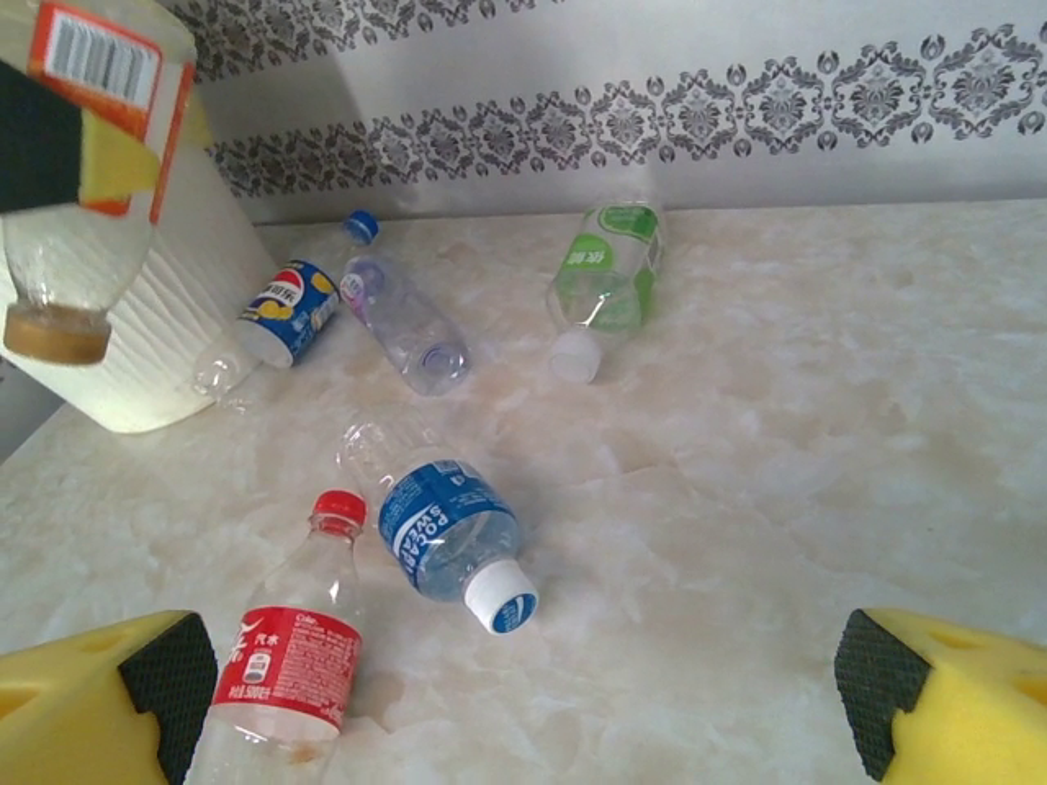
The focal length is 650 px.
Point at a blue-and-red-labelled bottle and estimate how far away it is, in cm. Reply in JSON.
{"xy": [292, 311], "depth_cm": 53.6}
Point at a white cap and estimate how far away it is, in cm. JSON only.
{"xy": [501, 596], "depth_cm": 29.8}
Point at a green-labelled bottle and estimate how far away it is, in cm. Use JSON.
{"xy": [606, 272], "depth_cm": 41.8}
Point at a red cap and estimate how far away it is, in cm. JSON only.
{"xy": [341, 507], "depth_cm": 37.4}
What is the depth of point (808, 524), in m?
0.321
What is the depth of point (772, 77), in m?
0.445
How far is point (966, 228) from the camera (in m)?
0.419
